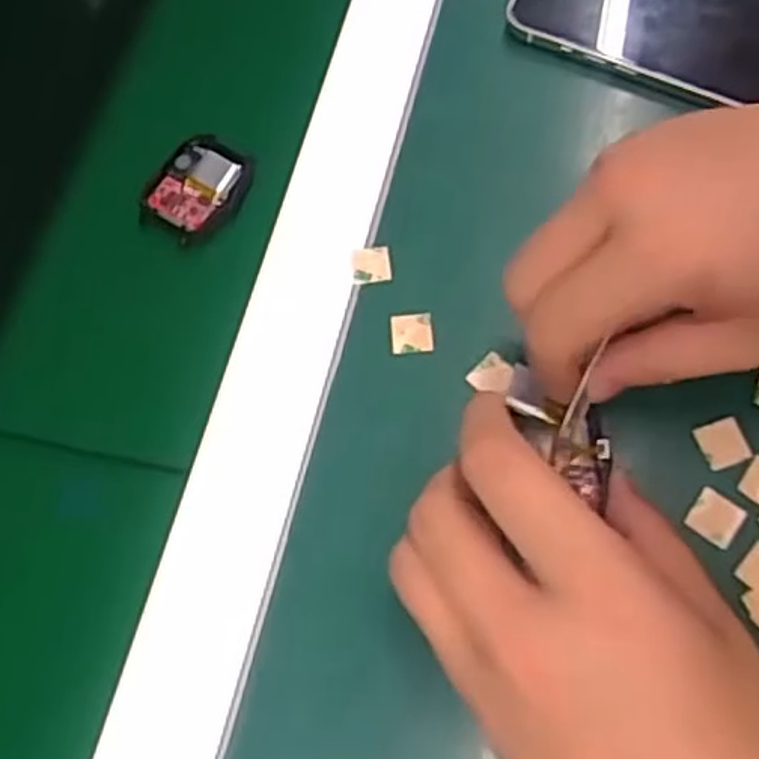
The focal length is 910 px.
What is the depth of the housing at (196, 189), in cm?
38.7
